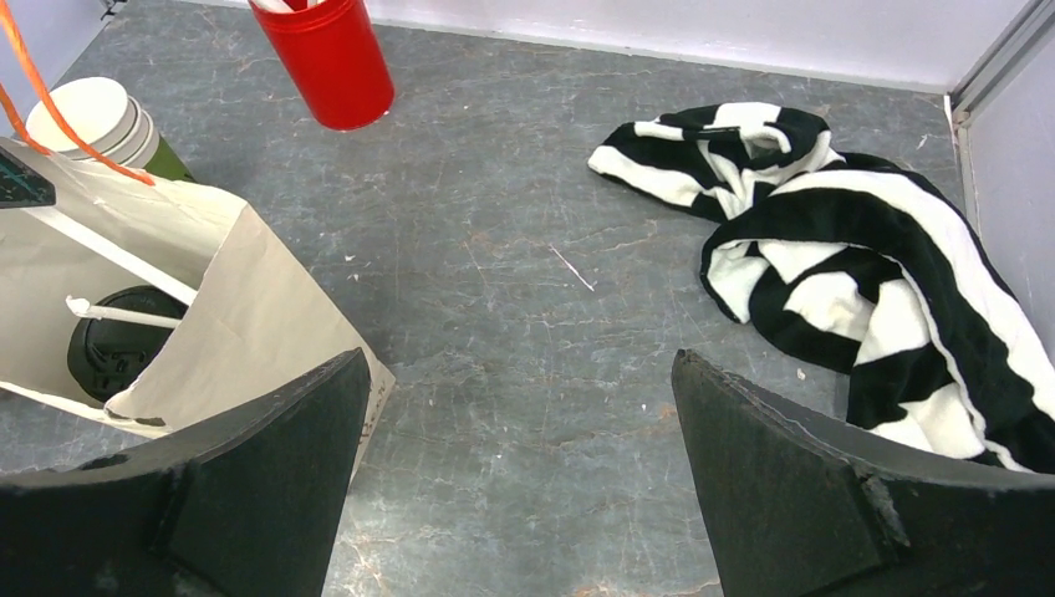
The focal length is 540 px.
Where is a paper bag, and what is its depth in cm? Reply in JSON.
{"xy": [261, 328], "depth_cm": 29.5}
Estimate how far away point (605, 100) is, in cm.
63.3
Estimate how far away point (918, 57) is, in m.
0.608
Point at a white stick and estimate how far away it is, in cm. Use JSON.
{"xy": [45, 214], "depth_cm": 31.9}
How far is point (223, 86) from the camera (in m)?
0.688
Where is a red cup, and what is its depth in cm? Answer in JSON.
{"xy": [320, 36], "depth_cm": 52.9}
